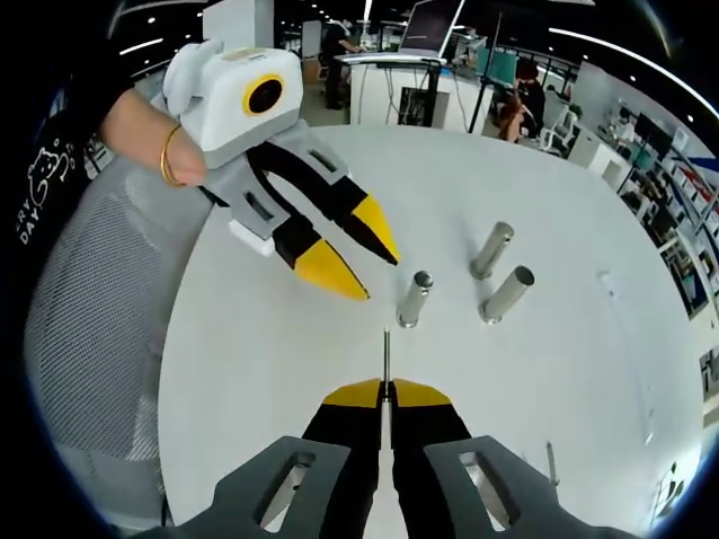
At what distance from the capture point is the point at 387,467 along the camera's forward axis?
12.6 centimetres

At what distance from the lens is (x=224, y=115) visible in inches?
3.48

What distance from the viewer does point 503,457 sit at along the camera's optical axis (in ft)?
0.131

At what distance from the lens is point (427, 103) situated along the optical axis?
0.659 meters

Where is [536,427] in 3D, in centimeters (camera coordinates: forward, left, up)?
(12.9, -15.1, -13.8)

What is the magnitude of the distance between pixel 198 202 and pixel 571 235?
0.585m

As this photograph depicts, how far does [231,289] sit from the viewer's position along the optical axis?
0.703ft

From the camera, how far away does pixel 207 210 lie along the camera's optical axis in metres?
0.293

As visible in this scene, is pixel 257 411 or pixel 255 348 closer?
pixel 257 411

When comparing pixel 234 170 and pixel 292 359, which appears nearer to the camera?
pixel 234 170

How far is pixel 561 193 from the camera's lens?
0.353 m

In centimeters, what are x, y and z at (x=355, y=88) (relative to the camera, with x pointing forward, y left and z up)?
(150.5, 5.6, 143.8)

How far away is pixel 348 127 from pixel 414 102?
204.6 centimetres

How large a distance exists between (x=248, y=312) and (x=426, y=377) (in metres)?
0.163

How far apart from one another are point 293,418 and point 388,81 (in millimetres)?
2014

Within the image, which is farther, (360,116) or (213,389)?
(360,116)

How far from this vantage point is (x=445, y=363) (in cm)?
17.3
